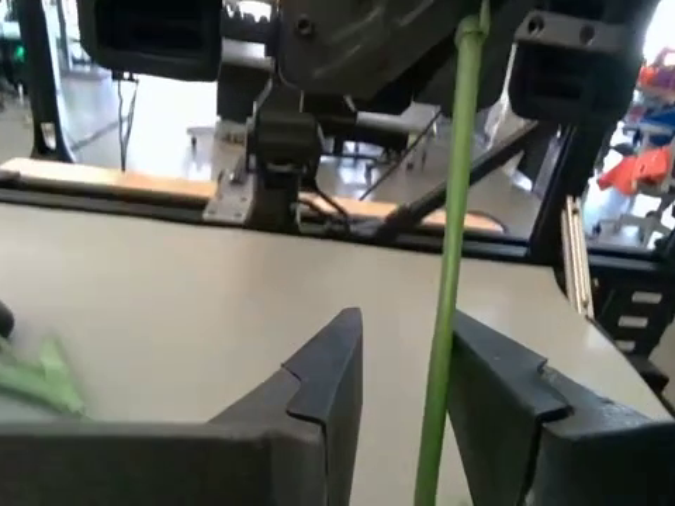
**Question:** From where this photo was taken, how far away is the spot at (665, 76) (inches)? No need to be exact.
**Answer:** approximately 134 inches

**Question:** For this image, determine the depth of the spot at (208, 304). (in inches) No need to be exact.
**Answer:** approximately 17 inches

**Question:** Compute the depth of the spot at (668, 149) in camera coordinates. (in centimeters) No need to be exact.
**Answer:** approximately 271 centimeters

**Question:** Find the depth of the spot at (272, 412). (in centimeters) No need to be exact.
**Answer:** approximately 6 centimeters

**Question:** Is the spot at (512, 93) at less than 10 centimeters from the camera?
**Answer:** no

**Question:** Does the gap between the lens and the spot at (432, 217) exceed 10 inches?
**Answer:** yes

